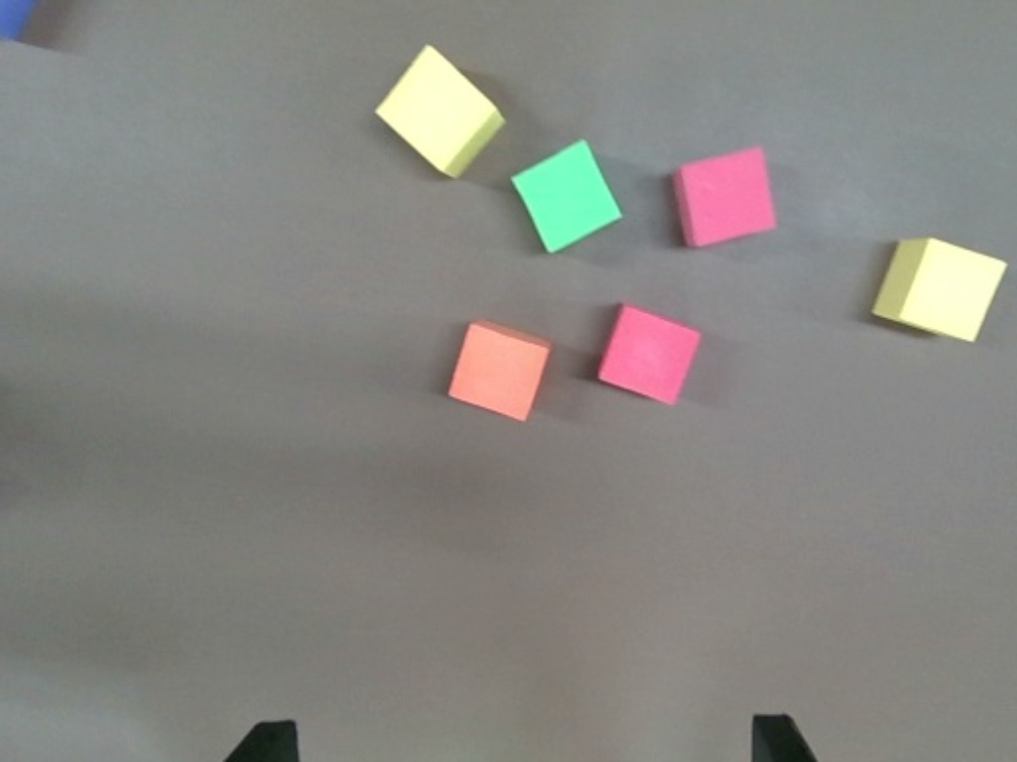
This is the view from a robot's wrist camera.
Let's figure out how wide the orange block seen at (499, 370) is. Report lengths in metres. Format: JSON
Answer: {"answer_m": 0.066}
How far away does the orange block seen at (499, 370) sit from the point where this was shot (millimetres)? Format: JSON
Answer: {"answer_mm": 596}
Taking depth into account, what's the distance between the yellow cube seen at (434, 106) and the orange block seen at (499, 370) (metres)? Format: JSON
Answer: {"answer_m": 0.196}
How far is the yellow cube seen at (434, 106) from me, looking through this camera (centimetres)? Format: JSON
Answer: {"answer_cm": 54.8}
